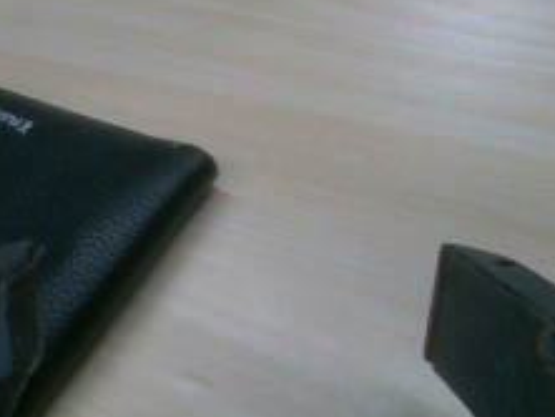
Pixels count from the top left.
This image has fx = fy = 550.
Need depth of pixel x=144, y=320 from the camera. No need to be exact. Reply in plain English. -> It's roughly 154 mm from the lens.
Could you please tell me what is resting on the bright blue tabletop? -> The tabletop is actually a light, pale wood colour, and a black leather-textured item is resting on it.
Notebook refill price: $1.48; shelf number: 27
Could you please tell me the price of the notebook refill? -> $1.48
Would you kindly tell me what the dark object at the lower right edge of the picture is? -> Most likely a gripper finger
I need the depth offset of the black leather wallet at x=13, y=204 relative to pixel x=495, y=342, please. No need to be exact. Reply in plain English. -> by 80 mm
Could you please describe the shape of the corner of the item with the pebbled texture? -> Its corner is rounded.
